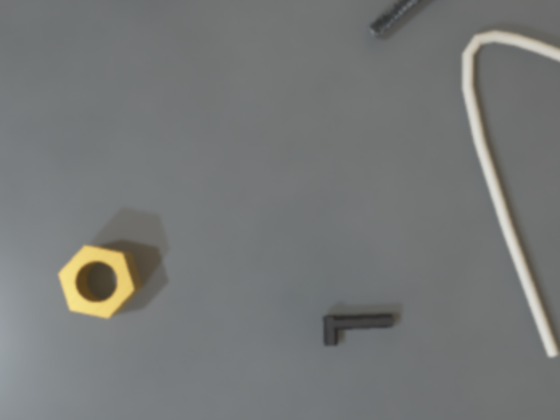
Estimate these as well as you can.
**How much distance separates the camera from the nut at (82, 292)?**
Maybe 0.330 m.

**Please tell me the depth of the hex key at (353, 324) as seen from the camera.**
Approximately 0.327 m.

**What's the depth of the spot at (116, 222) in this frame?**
0.343 m, roughly.

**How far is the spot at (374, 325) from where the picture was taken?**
It's roughly 0.327 m from the lens.

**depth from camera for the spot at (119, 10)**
Somewhere near 0.349 m.

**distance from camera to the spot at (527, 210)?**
Roughly 0.333 m from the viewpoint.

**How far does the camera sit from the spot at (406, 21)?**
I'd say 0.343 m.

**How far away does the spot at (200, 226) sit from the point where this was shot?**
Roughly 0.341 m.

